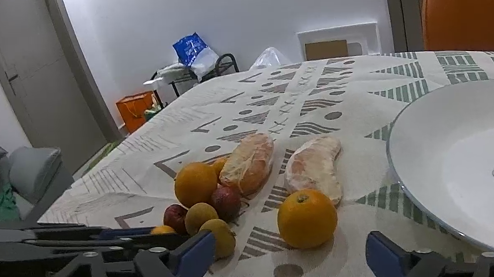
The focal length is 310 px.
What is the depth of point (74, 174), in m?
2.210
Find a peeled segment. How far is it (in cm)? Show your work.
Location: (309, 170)
Edges: (285, 171), (335, 170)
Span in pixels = √((335 − 285)² + (171 − 170)²) = 50 px
Actual span ≈ 4.0 cm
Distance = focal length × actual span / span in pixels = 310 × 4.0 / 50 = 24.8 cm
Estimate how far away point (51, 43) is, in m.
1.894
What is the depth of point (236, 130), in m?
0.355
